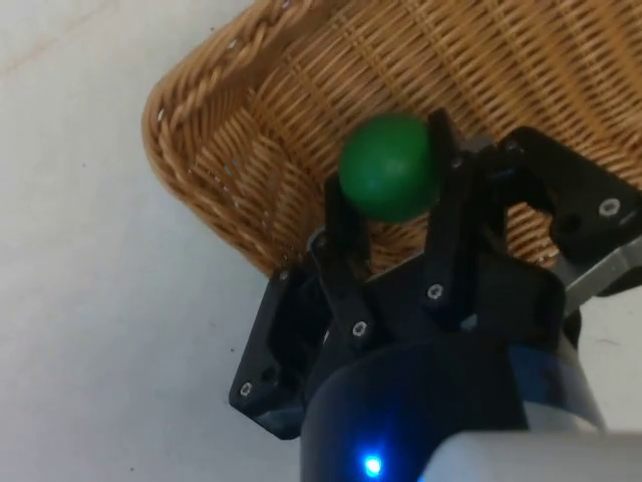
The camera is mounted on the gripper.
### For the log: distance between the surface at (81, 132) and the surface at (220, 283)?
11.3 centimeters

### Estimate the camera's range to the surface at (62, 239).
34.4 centimeters

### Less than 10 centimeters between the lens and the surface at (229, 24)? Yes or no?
no

